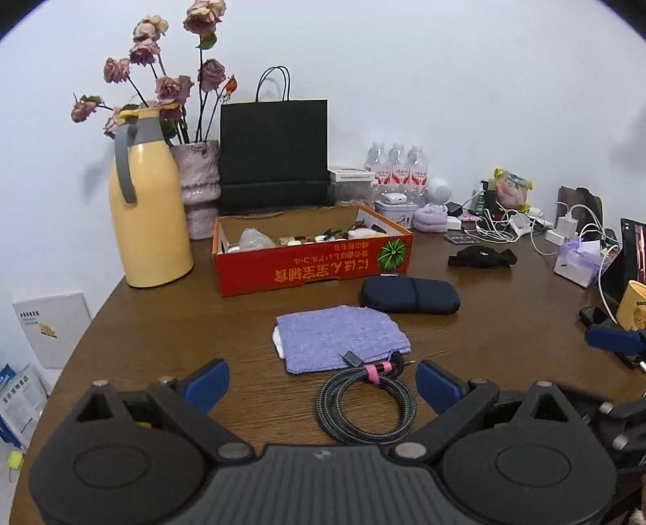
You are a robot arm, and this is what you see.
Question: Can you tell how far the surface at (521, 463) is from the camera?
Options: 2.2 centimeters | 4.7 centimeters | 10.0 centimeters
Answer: 4.7 centimeters

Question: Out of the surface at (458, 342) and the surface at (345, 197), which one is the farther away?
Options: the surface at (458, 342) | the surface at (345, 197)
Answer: the surface at (345, 197)

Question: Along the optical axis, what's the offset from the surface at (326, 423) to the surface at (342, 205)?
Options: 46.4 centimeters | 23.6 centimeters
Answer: 46.4 centimeters

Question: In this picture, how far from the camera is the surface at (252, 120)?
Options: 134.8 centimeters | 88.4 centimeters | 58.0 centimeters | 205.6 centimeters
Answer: 58.0 centimeters

